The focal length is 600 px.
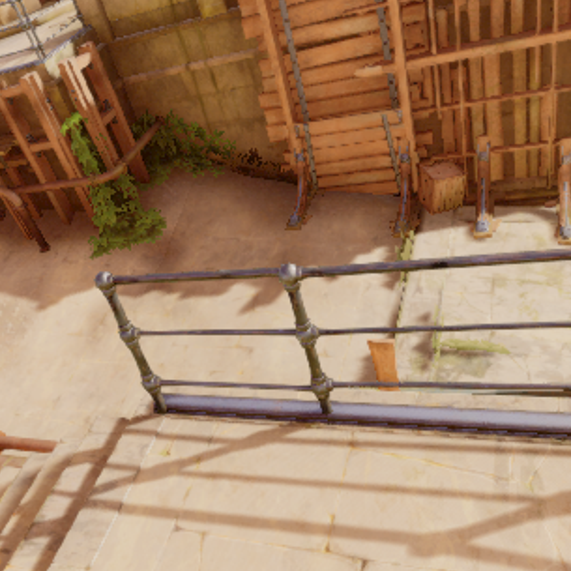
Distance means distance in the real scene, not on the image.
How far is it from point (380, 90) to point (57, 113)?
18.2 feet

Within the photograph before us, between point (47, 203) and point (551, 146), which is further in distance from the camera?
point (47, 203)

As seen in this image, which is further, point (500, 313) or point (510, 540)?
point (500, 313)

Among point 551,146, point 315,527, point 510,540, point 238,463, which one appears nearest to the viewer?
point 510,540

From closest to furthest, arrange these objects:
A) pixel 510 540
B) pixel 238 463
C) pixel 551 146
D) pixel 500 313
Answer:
pixel 510 540
pixel 238 463
pixel 500 313
pixel 551 146

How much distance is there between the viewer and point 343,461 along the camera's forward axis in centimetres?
303

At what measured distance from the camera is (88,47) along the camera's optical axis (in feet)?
34.3

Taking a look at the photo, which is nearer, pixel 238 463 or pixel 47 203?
pixel 238 463

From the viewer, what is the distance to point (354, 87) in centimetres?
1076

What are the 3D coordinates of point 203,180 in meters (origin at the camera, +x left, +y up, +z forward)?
(1.70, 2.05, 12.14)

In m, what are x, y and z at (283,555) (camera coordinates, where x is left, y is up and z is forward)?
(0.01, -1.25, 2.68)

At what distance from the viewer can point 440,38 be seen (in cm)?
1002

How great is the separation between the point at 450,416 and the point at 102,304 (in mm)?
8221

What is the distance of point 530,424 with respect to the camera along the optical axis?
9.56ft

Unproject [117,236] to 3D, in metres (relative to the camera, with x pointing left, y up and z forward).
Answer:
(3.21, 0.88, 11.16)

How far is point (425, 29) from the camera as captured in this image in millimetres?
9990

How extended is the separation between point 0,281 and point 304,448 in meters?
9.63

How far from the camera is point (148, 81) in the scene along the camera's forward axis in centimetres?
1178

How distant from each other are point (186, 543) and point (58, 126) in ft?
30.2

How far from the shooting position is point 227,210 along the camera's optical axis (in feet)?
37.9

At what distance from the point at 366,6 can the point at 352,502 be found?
886 cm

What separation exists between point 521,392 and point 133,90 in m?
9.29

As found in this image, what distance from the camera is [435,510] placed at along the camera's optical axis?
2.71 m
